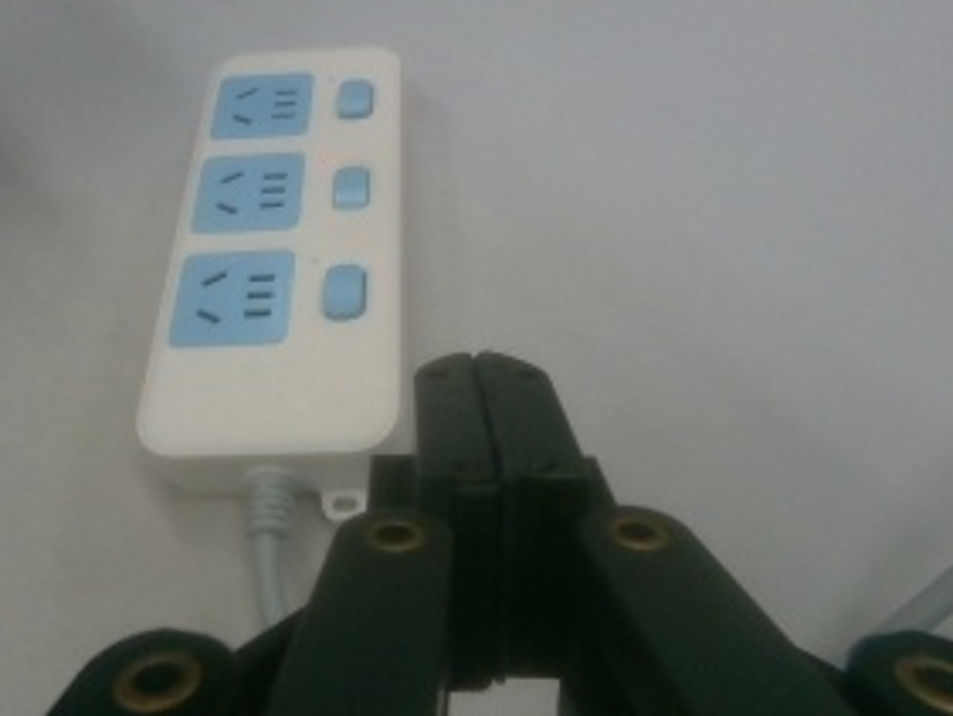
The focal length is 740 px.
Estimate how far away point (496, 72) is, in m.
0.303
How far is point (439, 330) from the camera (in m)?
0.239
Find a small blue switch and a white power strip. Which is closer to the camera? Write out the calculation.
Small blue switch: at (357, 93), depth ≈ 25.5 cm
White power strip: at (273, 395), depth ≈ 19.7 cm
Depths: 19.7 < 25.5
Closer to the camera: white power strip
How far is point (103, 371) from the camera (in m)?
0.239
